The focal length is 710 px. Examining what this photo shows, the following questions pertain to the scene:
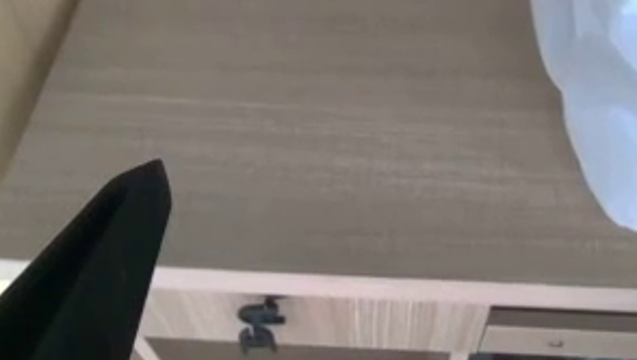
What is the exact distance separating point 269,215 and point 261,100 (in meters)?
0.097

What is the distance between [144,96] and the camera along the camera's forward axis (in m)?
0.514

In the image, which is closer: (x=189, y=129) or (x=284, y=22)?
(x=189, y=129)

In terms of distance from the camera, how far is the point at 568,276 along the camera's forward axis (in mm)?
414

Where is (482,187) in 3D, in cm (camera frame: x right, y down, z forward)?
(10.6, 0.6, 45.5)

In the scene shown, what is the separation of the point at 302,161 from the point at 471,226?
11.8 cm

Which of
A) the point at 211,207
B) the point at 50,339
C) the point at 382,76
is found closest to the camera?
the point at 50,339

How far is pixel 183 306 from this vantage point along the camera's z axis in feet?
1.650

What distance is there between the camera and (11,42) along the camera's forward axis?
1.708 feet

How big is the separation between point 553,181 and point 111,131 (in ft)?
0.974

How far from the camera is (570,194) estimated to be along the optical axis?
1.475ft

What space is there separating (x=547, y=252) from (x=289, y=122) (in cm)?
19.2

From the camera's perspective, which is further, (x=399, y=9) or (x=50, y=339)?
(x=399, y=9)

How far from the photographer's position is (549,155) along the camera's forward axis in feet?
1.538

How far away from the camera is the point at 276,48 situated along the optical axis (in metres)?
0.538

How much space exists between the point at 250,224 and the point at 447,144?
14.2 centimetres

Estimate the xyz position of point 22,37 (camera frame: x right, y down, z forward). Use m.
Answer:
(-0.210, -0.100, 0.532)

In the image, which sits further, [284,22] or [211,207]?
[284,22]

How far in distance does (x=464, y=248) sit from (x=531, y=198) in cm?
6.0

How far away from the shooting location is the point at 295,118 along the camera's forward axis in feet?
1.629

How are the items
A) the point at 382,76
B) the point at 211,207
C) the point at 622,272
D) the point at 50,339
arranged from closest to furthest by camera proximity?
the point at 50,339 < the point at 622,272 < the point at 211,207 < the point at 382,76

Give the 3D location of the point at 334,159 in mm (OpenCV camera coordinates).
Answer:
(11, -12, 474)

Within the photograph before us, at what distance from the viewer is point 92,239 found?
10.4cm
